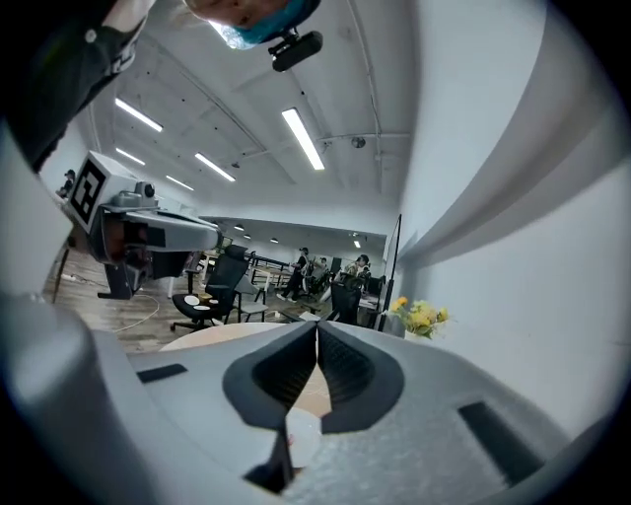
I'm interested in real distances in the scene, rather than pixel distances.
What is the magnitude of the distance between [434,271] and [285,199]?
3.888 metres

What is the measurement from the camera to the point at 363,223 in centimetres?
312.6

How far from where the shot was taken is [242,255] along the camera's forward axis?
1.619m

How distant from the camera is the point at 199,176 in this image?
4.996 m

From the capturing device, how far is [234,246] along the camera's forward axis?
170.0 cm

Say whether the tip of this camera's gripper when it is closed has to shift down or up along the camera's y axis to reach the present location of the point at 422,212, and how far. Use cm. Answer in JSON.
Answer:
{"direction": "up", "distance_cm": 34.3}

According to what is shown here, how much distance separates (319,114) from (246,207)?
12.237 feet

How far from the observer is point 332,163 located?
283.2 cm

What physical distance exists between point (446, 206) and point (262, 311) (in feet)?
6.542

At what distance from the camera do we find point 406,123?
1352 millimetres

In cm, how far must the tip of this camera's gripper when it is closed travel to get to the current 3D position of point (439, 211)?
89.1

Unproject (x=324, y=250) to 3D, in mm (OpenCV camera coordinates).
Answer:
(258, 12, 4901)

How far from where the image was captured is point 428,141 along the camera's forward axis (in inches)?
31.67

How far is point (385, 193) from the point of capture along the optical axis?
118.34 inches

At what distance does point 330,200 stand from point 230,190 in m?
4.136

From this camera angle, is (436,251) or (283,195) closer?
(436,251)

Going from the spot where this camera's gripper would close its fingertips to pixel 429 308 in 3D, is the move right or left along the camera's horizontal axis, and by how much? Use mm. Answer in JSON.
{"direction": "right", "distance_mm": 417}

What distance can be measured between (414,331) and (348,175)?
315.8 centimetres

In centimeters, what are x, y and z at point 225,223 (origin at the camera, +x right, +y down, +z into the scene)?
(-384.1, -110.0, 563.0)

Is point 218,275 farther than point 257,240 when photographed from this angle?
No

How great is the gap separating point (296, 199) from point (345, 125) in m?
2.339

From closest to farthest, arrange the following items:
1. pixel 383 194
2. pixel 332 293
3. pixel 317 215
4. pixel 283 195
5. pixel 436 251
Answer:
pixel 436 251 → pixel 332 293 → pixel 383 194 → pixel 317 215 → pixel 283 195

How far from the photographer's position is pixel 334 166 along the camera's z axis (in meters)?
2.905

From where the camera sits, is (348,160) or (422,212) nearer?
(422,212)

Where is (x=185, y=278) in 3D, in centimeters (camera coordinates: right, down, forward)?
(-333.3, 73.7, 303.9)

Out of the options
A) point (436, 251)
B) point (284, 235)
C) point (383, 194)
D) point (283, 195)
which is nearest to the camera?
point (436, 251)

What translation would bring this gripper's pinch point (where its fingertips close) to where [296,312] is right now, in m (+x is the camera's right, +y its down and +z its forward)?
(-0.469, 1.382, 3.148)
